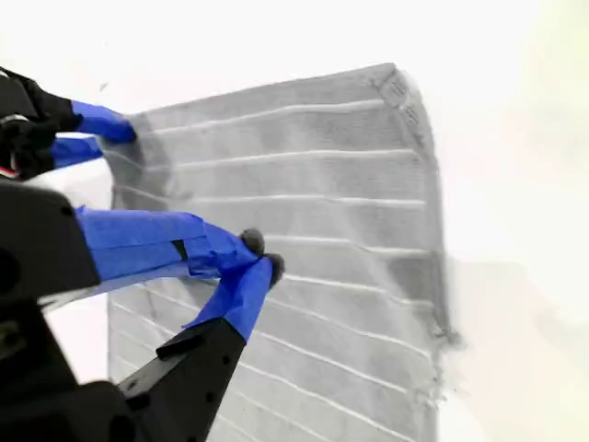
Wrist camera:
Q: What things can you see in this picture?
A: A cloth and two robot grippers
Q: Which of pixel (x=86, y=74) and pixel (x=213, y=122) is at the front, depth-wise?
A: pixel (x=213, y=122)
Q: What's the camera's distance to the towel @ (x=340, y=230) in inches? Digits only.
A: 9.0
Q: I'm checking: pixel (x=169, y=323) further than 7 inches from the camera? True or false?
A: true
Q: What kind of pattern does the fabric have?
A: Thin white stripes
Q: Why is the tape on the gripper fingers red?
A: It isn't red; it's blue
